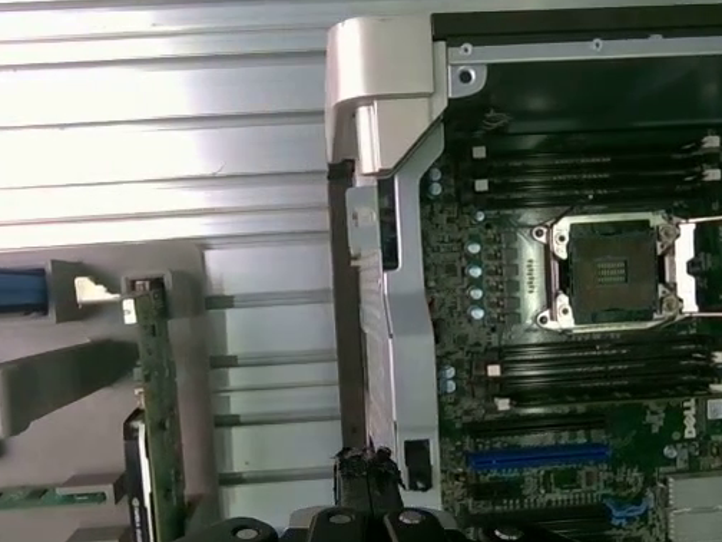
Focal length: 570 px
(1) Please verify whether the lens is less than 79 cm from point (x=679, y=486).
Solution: yes
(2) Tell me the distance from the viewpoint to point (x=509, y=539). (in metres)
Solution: Looks like 0.100 m.
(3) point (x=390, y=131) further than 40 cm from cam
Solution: no
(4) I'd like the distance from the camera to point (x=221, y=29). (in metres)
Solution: I'd estimate 0.377 m.
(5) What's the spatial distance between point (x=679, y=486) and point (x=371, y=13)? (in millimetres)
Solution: My estimate is 370 mm.
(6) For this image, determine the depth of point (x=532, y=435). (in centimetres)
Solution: The camera is 36.4 cm from point (x=532, y=435).
